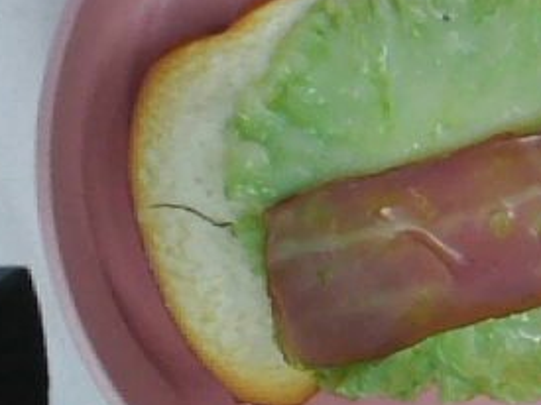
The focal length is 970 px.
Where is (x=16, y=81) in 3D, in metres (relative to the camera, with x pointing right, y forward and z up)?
(-0.066, 0.265, 0.032)

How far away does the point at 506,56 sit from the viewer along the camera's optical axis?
238 millimetres

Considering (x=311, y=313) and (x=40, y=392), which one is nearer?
(x=40, y=392)

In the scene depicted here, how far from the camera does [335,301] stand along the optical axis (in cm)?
23.6

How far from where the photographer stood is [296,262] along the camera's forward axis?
23.5 centimetres

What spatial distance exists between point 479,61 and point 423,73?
0.015 meters

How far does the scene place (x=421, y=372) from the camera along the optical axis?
0.251 meters

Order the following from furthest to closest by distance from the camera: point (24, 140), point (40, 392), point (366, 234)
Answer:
1. point (24, 140)
2. point (366, 234)
3. point (40, 392)

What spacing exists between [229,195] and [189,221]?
0.012 metres

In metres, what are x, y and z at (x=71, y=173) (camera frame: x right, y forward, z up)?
(-0.048, 0.246, 0.007)

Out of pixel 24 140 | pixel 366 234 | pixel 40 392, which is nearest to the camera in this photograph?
pixel 40 392

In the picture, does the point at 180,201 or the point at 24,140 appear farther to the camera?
the point at 24,140

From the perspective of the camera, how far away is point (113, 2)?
24.2cm

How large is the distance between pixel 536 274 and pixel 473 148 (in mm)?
35

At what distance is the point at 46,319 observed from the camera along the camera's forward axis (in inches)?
10.84

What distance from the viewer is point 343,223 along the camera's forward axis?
0.237m

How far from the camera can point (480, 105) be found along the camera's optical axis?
24.0 centimetres

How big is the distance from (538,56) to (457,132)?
2.9 centimetres

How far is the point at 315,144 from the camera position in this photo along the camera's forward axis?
0.788 ft

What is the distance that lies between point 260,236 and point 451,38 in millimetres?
68

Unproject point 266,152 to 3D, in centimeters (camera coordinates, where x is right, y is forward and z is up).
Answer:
(-0.1, 24.1, 1.2)

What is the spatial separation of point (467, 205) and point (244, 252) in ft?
0.184
